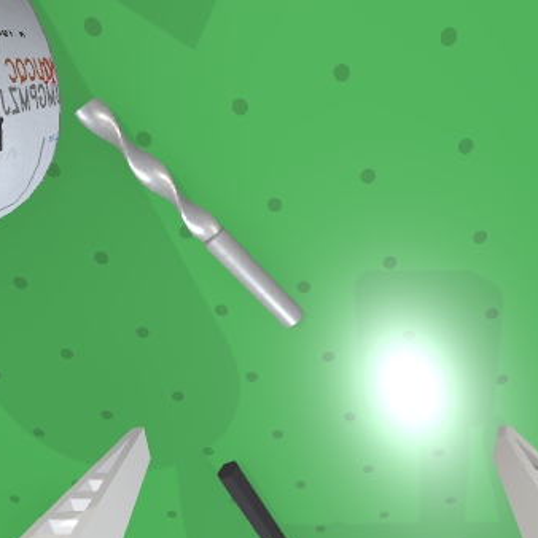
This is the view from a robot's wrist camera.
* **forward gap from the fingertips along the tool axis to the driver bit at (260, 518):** 1.0 cm.
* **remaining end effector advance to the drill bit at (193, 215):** 1.1 cm.
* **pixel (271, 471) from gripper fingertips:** 3.7 cm.
